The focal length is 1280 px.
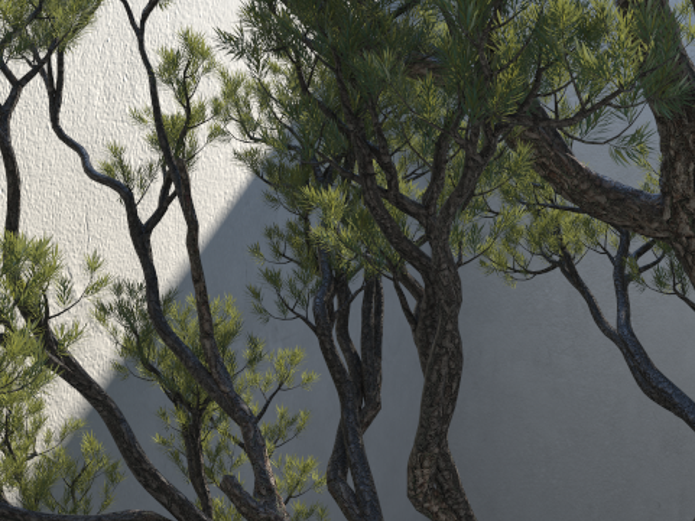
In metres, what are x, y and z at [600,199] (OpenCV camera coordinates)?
(0.40, -0.10, 2.00)

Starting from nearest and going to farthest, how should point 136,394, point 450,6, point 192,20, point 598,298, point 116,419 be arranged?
point 450,6 → point 116,419 → point 136,394 → point 192,20 → point 598,298

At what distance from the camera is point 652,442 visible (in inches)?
191

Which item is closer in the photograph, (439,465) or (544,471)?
(439,465)

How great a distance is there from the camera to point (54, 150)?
10.3 ft

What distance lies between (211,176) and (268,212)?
342mm

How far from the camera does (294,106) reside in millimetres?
1587

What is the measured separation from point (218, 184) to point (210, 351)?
1.56 metres

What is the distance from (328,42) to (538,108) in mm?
604

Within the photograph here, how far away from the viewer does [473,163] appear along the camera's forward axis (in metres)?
1.39

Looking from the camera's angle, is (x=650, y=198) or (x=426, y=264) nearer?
(x=426, y=264)

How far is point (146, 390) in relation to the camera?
3474 millimetres

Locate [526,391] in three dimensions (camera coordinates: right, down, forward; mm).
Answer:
(718, 528, 5082)

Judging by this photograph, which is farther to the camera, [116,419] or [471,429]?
[471,429]

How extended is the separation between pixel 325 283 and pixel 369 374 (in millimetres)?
201

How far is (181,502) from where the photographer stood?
1.96 metres

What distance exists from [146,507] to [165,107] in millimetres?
1089

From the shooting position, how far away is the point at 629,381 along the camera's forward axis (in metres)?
4.90

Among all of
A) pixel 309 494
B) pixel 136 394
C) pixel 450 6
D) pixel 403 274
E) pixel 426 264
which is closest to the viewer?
pixel 450 6

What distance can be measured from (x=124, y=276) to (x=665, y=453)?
241cm

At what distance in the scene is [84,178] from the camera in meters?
3.24

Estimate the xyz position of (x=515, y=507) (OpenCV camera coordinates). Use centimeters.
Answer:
(67, 99, 509)

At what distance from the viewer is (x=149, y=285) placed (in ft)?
7.80
